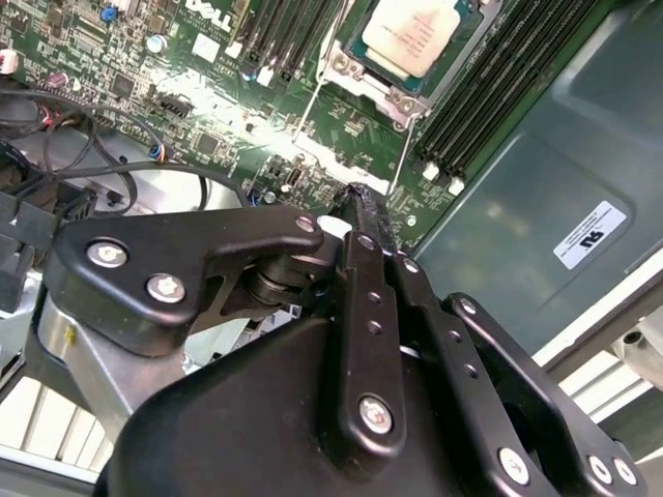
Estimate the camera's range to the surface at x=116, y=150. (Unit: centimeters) 28.0 centimeters.
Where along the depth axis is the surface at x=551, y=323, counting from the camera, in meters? It's about 0.161 meters away.
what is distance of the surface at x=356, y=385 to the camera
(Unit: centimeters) Roughly 6.9 centimeters from the viewpoint.
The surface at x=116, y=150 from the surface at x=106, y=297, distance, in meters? ~0.251 meters
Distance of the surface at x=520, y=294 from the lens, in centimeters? Estimated at 19.1 centimeters.
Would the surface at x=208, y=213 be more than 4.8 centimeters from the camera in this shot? yes
